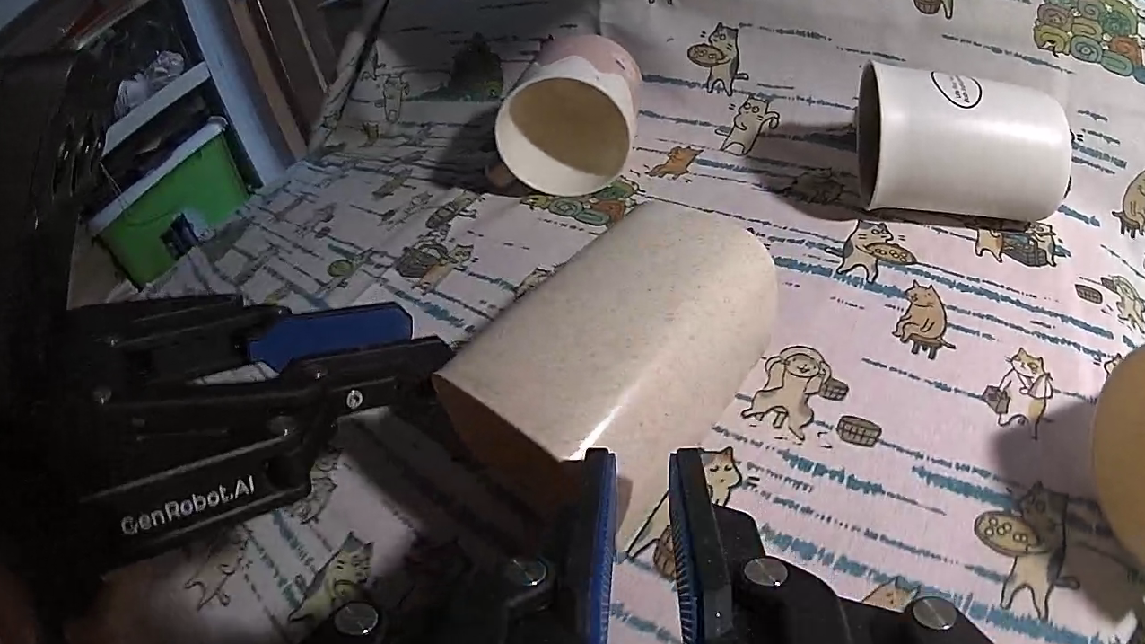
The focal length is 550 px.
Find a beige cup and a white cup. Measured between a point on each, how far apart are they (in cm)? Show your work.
Beige cup: at (630, 350), depth ≈ 14.8 cm
White cup: at (954, 144), depth ≈ 22.2 cm
Gap across the image ≈ 17.8 cm
Depth gap = 22.2 - 14.8 = 7.4 cm
Distance = √(gap across the image² + depth gap²) = √(17.8² + 7.4²) = 19.3 cm
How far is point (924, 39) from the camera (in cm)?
27.3
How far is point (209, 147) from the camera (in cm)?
99.9
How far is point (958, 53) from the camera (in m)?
0.265
